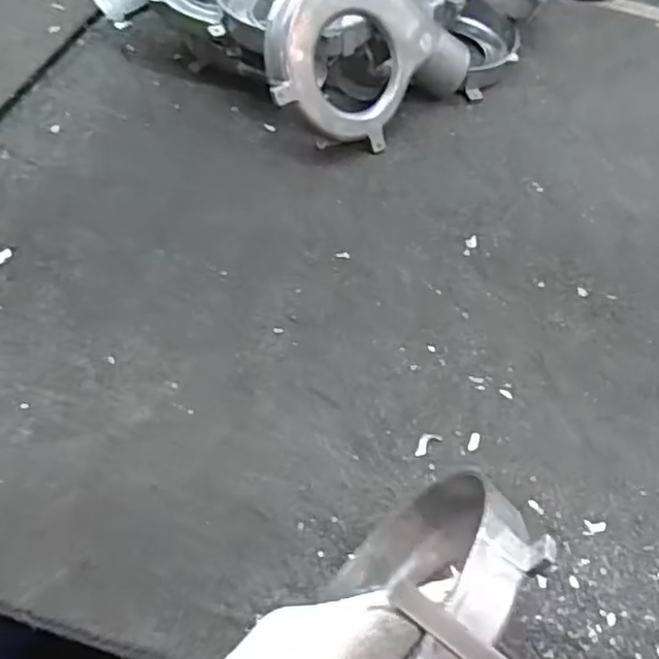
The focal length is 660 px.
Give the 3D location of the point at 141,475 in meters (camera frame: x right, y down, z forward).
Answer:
(-0.121, 0.096, 0.447)

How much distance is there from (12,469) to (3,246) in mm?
198

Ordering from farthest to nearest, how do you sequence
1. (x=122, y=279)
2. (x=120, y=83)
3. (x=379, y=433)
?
(x=120, y=83), (x=122, y=279), (x=379, y=433)

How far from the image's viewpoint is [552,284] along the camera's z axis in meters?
0.536

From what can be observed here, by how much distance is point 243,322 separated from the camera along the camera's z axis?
0.515 metres

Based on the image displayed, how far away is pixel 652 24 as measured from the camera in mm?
748

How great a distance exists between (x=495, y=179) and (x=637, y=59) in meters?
0.272

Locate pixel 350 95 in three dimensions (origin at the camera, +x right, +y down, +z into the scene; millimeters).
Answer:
(23, -238, 663)

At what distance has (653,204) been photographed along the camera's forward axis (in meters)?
0.587

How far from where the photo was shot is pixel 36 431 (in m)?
0.463

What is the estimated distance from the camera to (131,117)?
64.5 centimetres

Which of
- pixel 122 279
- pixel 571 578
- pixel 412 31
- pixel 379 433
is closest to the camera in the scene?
pixel 571 578

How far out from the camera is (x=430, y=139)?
629 millimetres

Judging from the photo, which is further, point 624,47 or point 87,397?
point 624,47

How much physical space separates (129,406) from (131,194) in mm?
210

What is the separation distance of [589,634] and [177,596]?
9.87 inches

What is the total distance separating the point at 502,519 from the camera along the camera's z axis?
275mm

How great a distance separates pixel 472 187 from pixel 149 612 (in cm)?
42.7

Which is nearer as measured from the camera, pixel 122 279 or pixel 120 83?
pixel 122 279

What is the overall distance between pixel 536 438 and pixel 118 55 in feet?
1.844

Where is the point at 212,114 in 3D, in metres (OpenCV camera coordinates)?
(-0.110, -0.208, 0.647)

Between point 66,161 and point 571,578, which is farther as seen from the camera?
point 66,161

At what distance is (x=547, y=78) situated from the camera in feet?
2.227
